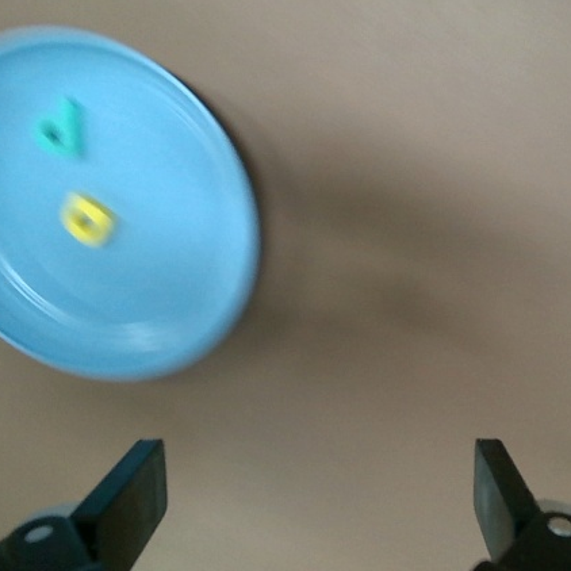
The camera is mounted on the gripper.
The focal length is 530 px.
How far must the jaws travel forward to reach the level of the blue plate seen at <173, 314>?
16.0 centimeters
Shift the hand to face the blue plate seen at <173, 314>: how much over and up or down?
left: 10.1 centimeters, then up: 1.0 centimeters
